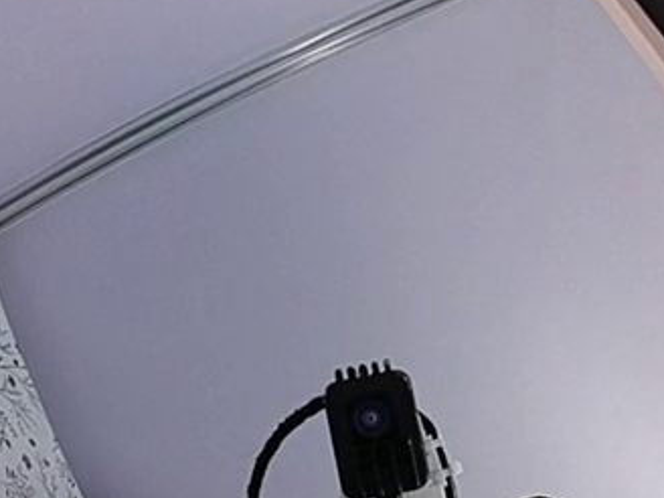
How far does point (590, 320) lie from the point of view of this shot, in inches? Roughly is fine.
~32 inches.
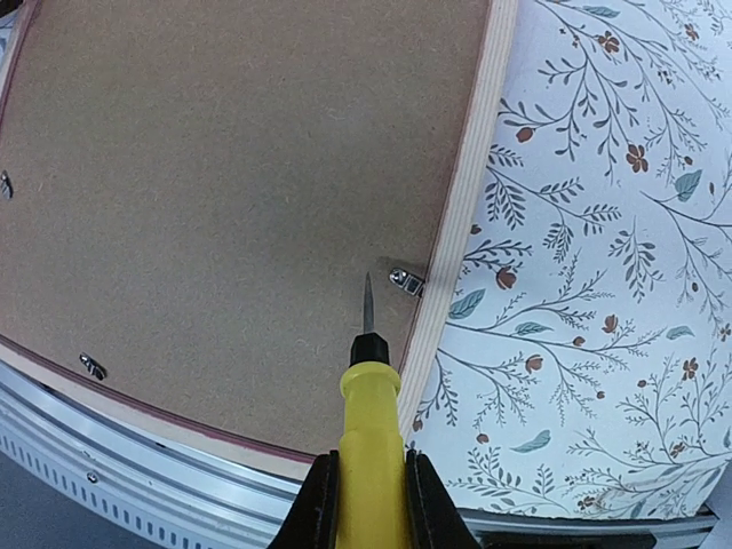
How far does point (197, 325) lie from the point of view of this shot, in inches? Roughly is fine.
~8 inches.
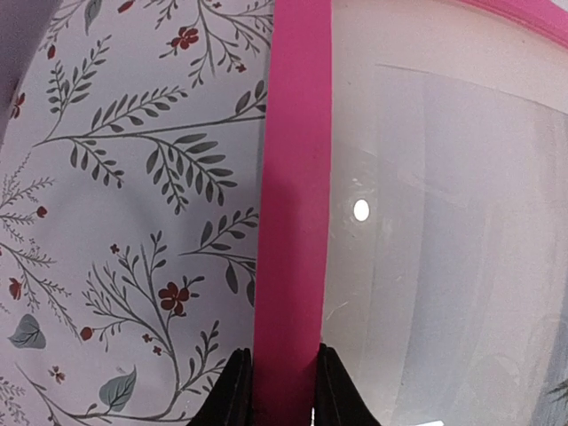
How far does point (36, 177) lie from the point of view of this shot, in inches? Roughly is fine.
~5 inches.
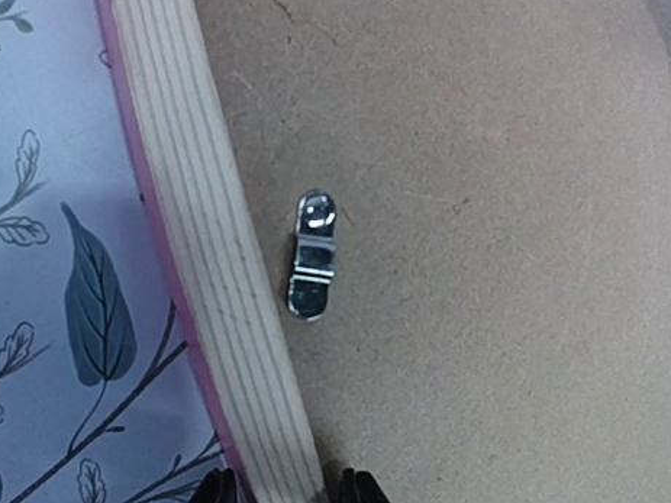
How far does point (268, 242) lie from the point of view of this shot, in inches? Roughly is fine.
~3 inches.
